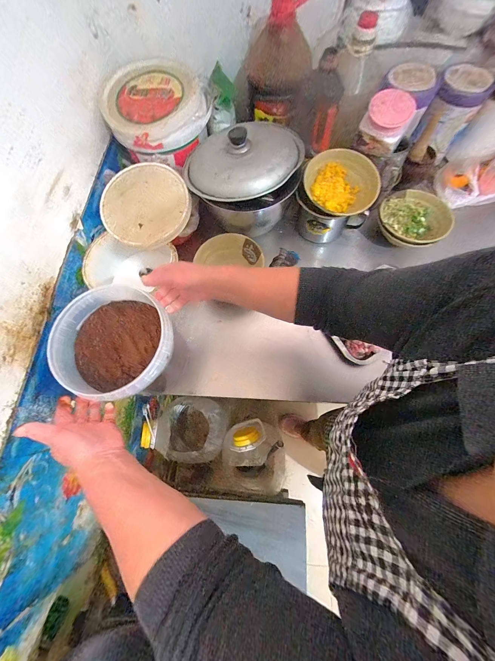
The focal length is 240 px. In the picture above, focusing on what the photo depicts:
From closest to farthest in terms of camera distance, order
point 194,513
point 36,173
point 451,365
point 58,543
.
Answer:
point 451,365 → point 194,513 → point 36,173 → point 58,543

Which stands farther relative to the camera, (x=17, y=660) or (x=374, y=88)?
(x=374, y=88)

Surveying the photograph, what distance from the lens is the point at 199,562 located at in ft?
0.768

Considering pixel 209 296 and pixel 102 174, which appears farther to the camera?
pixel 102 174

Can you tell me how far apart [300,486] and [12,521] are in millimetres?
1124

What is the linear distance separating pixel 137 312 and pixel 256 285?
262 millimetres

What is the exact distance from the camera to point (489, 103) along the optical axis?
0.607m

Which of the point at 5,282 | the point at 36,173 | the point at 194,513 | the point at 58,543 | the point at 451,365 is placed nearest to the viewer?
the point at 451,365

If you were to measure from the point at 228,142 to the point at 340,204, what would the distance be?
0.293 meters

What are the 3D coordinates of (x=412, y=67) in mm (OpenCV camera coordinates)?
(415, -659, 599)

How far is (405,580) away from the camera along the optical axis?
0.156 metres

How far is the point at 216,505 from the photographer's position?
0.686 metres

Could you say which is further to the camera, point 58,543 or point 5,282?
point 58,543

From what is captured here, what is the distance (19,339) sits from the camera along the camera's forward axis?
416 mm

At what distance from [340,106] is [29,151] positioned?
26.02 inches

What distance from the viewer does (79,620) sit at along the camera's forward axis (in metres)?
0.574

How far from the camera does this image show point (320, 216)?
1.892 ft

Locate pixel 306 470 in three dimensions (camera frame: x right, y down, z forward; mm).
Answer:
(307, 722, 1233)

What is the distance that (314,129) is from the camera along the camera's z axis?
0.599 meters

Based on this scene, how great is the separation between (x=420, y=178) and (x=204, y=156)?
62.5 centimetres

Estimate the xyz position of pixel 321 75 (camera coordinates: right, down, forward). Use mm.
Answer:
(158, -541, 508)

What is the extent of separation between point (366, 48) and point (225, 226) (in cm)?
52.2

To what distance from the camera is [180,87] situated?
0.569 m
